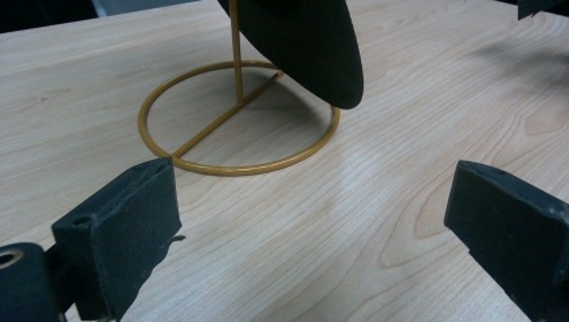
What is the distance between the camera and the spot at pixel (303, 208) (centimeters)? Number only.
16.7
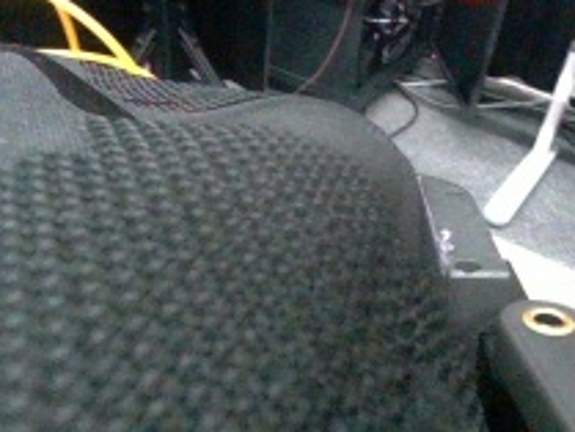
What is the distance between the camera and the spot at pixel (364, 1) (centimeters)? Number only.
153.5
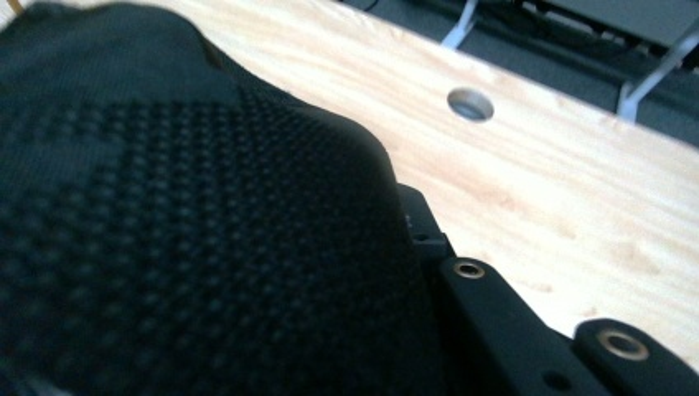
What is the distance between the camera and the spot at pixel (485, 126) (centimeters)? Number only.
35.5
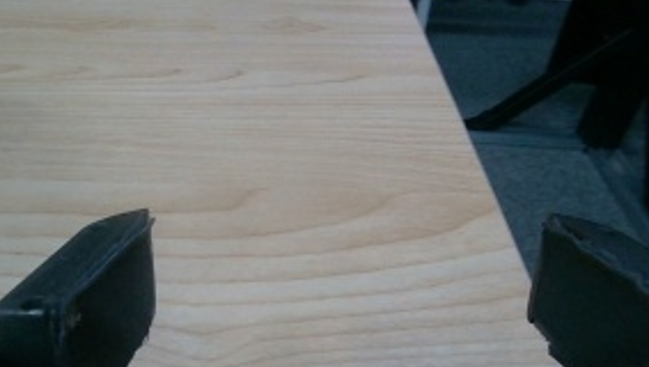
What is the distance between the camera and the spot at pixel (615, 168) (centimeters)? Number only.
125.7
